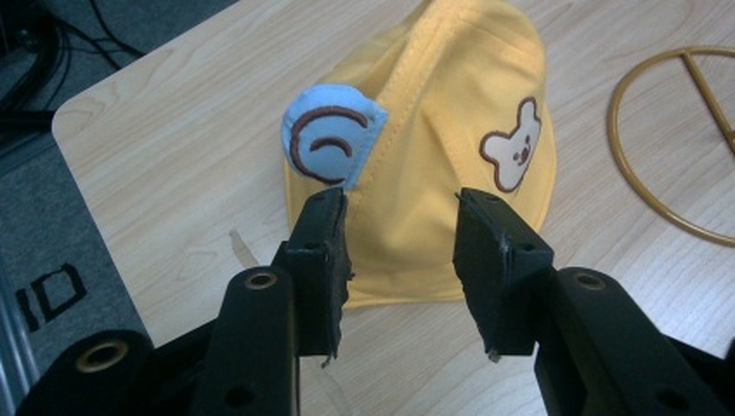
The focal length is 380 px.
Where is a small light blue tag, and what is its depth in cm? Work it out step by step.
Position in the image: (333, 123)
Edges: (307, 175), (349, 88)
Size in the image = √((349 - 307)² + (175 - 88)²) = 97 px
Physical size ≈ 4.0 cm
Depth = focal length × physical size / size in the image = 380 × 4.0 / 97 = 15.7 cm
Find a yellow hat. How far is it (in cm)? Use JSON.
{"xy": [422, 123], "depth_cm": 17.6}
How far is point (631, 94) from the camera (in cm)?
28.2
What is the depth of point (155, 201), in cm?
28.1
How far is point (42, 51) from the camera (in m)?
1.123
